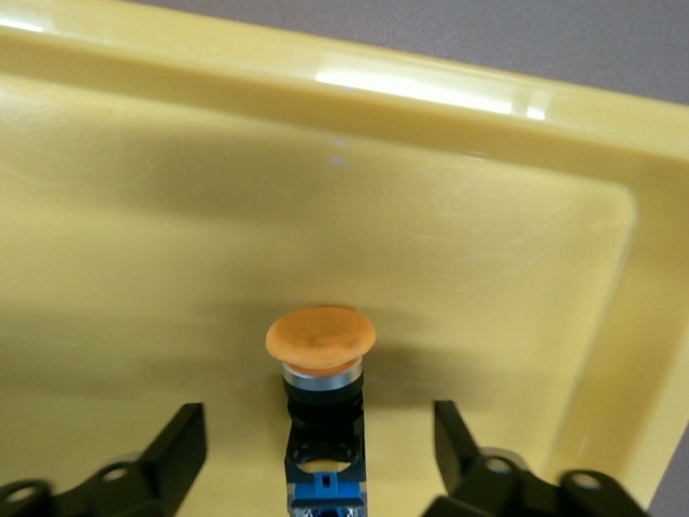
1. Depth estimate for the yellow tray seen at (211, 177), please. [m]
0.152
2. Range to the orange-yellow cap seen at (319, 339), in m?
0.141
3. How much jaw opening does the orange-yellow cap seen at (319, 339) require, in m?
0.037
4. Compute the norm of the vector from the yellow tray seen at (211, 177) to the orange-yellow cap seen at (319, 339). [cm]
7.1
